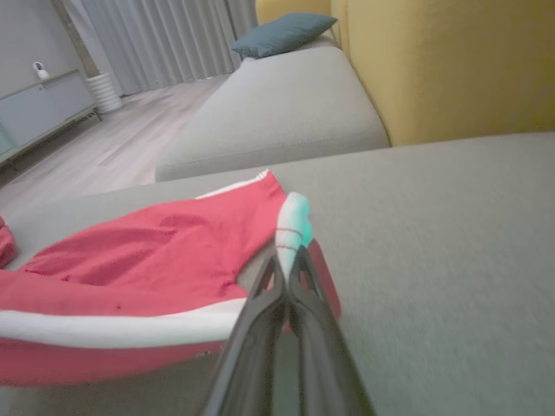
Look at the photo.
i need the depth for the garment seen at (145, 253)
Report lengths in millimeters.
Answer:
306 millimeters
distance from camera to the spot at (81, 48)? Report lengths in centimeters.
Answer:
298.6 centimeters
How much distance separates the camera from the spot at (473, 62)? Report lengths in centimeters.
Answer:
44.6 centimeters
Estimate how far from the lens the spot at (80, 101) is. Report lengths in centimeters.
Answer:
273.3 centimeters
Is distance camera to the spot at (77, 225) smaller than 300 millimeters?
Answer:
no
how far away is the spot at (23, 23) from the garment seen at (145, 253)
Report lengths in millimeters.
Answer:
3598 millimeters
